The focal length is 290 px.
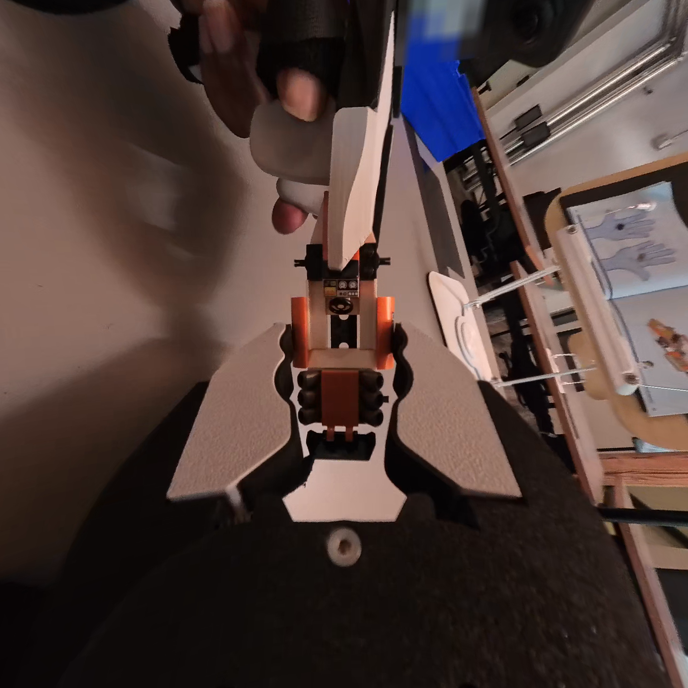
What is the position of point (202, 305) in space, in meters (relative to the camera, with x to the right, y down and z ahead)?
(-0.079, -0.022, 0.162)

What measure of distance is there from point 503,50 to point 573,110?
5.644m

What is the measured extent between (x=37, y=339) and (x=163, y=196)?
3.89 inches

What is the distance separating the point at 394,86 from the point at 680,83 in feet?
18.793

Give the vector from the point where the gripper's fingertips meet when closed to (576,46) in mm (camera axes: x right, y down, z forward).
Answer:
(2867, -3654, 3412)

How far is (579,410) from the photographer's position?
1.704 meters

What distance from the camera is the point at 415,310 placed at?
1.206 feet

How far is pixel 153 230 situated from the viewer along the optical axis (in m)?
0.154

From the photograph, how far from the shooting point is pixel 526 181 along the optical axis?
13.991 ft

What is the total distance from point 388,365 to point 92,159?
0.577 feet

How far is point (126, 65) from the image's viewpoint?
0.554 feet

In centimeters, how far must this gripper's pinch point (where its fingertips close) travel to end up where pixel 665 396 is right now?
38.2

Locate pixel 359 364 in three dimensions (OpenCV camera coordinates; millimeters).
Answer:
(7, 9, 130)

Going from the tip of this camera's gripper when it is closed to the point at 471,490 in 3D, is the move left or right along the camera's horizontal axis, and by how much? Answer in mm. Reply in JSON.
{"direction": "right", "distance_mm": 27}

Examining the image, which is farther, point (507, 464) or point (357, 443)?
point (357, 443)

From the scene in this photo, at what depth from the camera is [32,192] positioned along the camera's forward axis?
0.397 ft

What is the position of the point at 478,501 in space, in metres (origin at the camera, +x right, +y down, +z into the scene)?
(0.028, 0.033, 0.060)

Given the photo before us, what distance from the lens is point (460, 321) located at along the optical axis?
455 mm

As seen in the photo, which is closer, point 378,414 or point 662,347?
point 378,414

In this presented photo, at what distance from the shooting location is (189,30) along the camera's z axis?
142 millimetres

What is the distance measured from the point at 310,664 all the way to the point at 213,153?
9.82 inches

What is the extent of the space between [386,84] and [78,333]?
0.521ft

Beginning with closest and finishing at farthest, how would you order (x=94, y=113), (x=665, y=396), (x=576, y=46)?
(x=94, y=113) → (x=665, y=396) → (x=576, y=46)

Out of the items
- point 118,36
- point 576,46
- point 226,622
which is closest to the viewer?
point 226,622

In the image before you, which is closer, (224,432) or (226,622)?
(226,622)

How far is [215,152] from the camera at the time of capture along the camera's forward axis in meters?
0.200

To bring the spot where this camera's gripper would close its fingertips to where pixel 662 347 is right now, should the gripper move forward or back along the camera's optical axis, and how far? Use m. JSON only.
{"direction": "forward", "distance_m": 0.171}
